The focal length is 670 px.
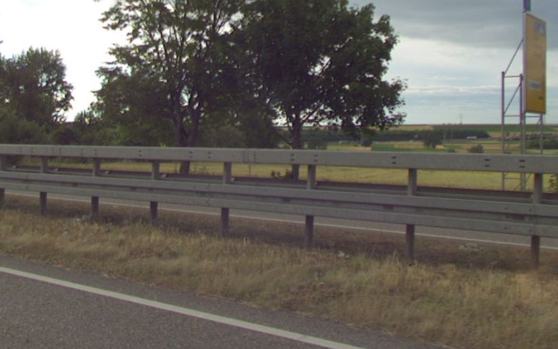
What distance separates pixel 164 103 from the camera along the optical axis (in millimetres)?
26220

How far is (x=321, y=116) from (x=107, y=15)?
9.93 m

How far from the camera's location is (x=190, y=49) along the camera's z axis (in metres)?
28.1

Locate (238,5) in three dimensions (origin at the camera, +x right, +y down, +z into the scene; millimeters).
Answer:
(-1508, -6147, 24943)

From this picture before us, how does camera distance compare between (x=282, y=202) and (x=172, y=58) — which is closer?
(x=282, y=202)

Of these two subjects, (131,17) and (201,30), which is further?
(131,17)

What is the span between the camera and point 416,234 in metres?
9.73

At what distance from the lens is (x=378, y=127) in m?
22.9

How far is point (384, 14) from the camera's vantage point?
23.2 metres

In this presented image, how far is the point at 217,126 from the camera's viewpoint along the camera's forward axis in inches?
1069

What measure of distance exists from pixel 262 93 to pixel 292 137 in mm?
2036

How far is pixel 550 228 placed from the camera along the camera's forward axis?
7110 millimetres

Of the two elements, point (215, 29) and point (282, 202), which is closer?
point (282, 202)

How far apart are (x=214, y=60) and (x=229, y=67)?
2.48 ft

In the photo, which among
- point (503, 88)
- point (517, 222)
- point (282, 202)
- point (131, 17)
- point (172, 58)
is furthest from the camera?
point (131, 17)

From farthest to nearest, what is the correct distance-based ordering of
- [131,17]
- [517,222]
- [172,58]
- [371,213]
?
[131,17] → [172,58] → [371,213] → [517,222]

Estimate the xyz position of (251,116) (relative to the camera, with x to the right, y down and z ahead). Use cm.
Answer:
(-98, -198, 2405)

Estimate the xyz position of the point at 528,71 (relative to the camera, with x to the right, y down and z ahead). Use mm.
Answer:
(6234, -2604, 18466)

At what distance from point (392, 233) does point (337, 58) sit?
1263 cm

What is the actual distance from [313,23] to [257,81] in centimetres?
264

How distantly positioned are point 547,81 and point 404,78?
401 centimetres

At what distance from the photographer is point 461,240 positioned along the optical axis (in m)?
9.32

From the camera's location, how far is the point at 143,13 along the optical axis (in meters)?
25.6
